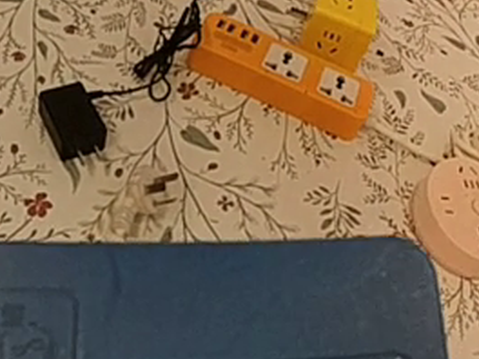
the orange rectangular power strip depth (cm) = 50
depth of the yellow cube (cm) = 52
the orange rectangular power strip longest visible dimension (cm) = 15
